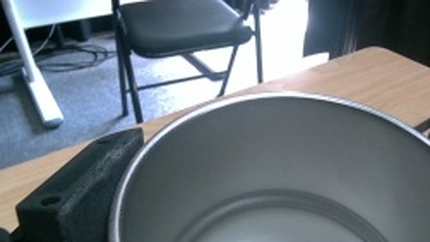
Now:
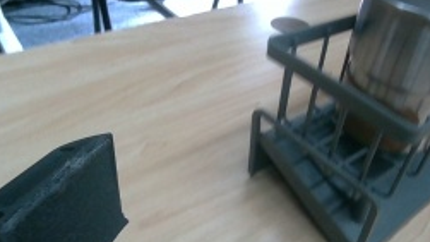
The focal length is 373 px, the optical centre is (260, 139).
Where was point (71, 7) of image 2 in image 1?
[97, 53]
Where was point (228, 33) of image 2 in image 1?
hidden
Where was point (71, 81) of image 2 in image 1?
hidden
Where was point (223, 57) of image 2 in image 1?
hidden
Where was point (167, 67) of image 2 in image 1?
hidden
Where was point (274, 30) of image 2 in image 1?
hidden
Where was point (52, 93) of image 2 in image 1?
hidden
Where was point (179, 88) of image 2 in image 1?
hidden
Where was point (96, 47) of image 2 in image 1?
hidden
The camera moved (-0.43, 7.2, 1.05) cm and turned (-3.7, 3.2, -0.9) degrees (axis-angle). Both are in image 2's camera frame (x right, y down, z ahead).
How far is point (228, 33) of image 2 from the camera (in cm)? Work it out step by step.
Same point in image 1: hidden, so can't triangulate
Estimated depth ≈ 42.7 cm
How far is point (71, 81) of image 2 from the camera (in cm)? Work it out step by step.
Same point in image 1: hidden, so can't triangulate
Estimated depth ≈ 32.5 cm
